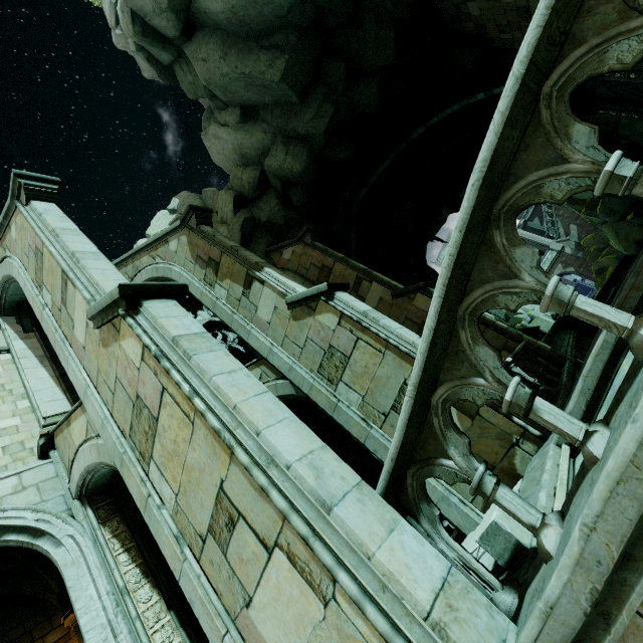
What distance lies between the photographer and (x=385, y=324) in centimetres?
673

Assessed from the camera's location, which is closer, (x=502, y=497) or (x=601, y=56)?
(x=601, y=56)

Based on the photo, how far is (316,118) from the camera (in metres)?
13.5

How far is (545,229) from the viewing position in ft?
149

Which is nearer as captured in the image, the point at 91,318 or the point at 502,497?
the point at 502,497

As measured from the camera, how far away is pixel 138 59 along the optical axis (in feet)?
49.9

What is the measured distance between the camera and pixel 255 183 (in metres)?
17.3

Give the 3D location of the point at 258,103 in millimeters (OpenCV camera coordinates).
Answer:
(-2931, -10154, 15008)

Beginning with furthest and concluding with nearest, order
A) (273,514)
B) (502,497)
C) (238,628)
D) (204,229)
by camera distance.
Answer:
(204,229), (238,628), (273,514), (502,497)

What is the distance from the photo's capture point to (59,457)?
25.4 feet

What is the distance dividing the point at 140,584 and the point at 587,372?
27.3 ft

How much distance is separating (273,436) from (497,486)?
1791mm

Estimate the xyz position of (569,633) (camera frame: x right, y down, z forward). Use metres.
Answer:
(1.35, 1.70, 1.76)

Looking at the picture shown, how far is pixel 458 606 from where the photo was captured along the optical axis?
82.9 inches

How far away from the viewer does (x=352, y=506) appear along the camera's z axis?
251cm

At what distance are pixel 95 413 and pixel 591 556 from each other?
6.21 m

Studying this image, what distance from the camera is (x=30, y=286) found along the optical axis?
24.6ft

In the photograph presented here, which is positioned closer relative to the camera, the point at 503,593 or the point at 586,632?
the point at 586,632

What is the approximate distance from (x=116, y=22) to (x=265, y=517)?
81.4 ft

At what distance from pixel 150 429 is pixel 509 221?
4482 mm

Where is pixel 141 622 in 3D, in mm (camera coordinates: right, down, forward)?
(-3138, 5235, 5594)

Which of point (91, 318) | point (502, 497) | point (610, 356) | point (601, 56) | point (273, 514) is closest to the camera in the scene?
point (601, 56)

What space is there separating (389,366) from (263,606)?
4495mm
